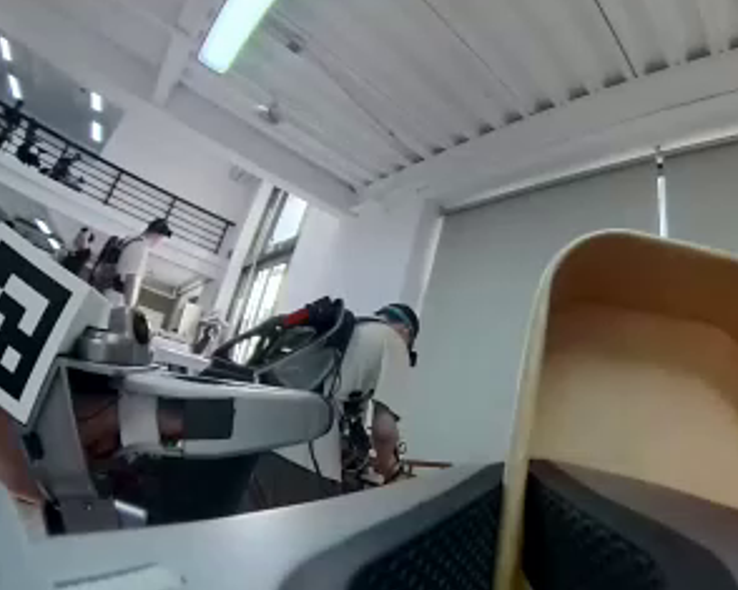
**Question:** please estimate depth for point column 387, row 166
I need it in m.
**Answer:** 3.19 m

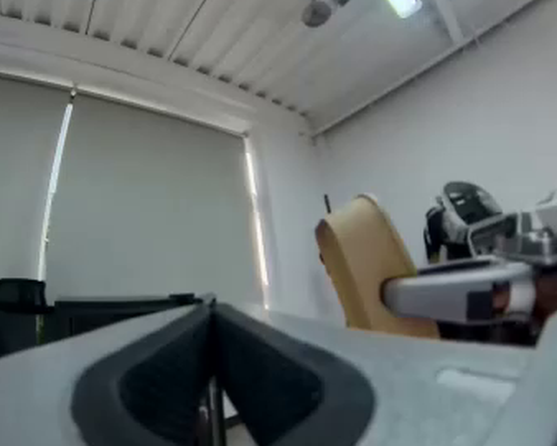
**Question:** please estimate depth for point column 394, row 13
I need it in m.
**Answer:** 1.69 m

